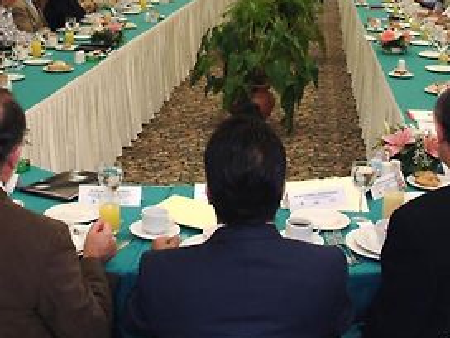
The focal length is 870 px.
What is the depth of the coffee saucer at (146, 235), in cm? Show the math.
Endpoints: (129, 228), (180, 233)
Physical span ≈ 13.9 cm
Apparent span = √((180 − 129)² + (233 − 228)²) = 51 px
Distance = focal length × physical span ÷ apparent span = 870 × 13.9 ÷ 51 = 237.1 cm
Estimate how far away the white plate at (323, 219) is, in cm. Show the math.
Endpoints: (290, 216), (350, 221)
Physical span ≈ 17.1 cm
Apparent span = √((350 − 290)² + (221 − 216)²) = 60 px
Distance = focal length × physical span ÷ apparent span = 870 × 17.1 ÷ 60 = 248.0 cm
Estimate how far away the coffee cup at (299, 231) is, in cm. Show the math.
Endpoints: (285, 230), (314, 230)
Physical span ≈ 7.5 cm
Apparent span = 314 − 285 = 29 px
Distance = focal length × physical span ÷ apparent span = 870 × 7.5 ÷ 29 = 225.0 cm
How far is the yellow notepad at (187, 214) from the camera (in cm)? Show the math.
Endpoints: (158, 204), (215, 219)
Physical span ≈ 17.0 cm
Apparent span = √((215 − 158)² + (219 − 204)²) = 59 px
Distance = focal length × physical span ÷ apparent span = 870 × 17.0 ÷ 59 = 250.7 cm
